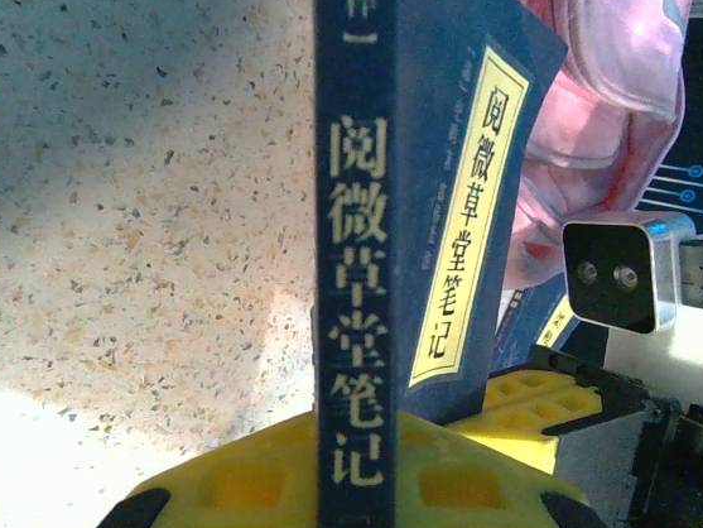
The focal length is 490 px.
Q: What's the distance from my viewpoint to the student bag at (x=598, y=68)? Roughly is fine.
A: Approx. 19cm.
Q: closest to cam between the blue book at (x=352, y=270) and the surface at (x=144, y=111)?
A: The blue book at (x=352, y=270).
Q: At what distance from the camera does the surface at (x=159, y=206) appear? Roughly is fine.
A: Approx. 14cm.
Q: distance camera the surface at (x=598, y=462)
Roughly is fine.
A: Approx. 15cm.
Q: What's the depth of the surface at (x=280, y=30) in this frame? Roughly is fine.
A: Approx. 15cm.
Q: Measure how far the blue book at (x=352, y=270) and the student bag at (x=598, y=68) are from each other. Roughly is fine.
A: Approx. 18cm.
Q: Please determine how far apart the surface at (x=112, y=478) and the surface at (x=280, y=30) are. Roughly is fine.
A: Approx. 15cm.
